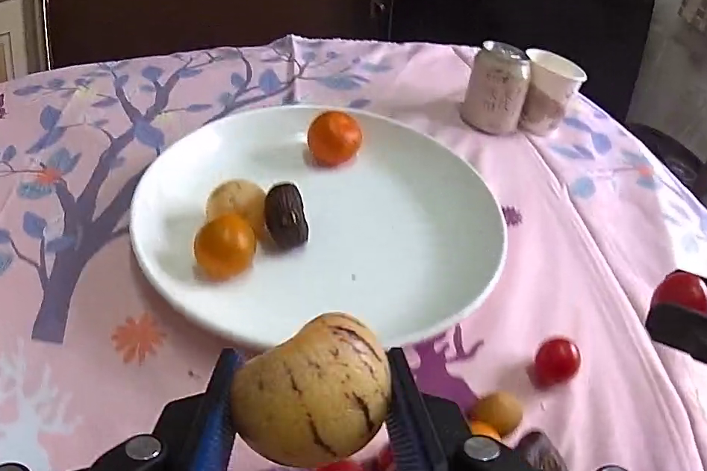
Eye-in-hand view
For my lab report, what is the width of the orange at <335, 136> (m)?
=> 0.045
depth from camera for the orange at <335, 136>
Use m.
=> 0.358
closer one? the white plate at <405, 247> / the small red tomato at <559, 358>
=> small red tomato
